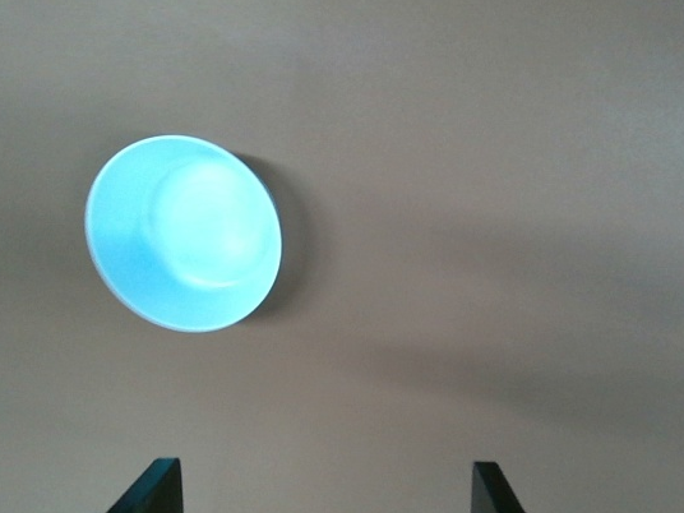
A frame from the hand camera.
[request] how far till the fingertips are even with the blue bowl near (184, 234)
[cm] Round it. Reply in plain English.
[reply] In the pointing direction, the distance still to close between the jaws and the blue bowl near (184, 234) is 18 cm.
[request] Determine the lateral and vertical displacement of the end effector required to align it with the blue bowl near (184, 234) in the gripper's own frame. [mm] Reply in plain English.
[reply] Aligning the claw with the blue bowl near (184, 234) in the gripper's frame takes 109 mm left and 79 mm up.
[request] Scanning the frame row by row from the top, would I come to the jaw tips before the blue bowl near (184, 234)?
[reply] No.
